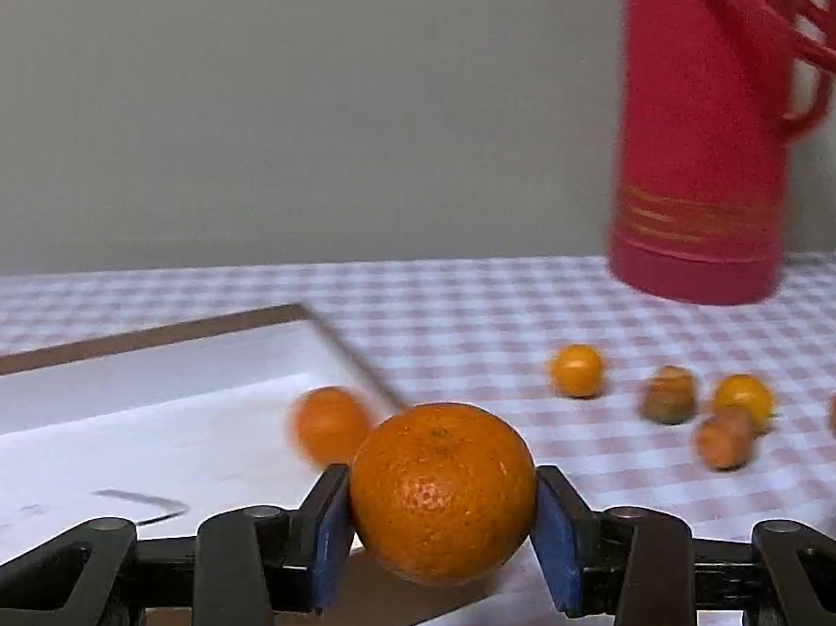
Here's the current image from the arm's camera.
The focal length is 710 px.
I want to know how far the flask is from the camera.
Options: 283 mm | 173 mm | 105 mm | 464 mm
464 mm

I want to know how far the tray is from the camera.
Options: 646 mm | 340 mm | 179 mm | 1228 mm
340 mm

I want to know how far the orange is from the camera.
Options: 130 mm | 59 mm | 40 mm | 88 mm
130 mm

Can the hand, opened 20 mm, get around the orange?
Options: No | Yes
No

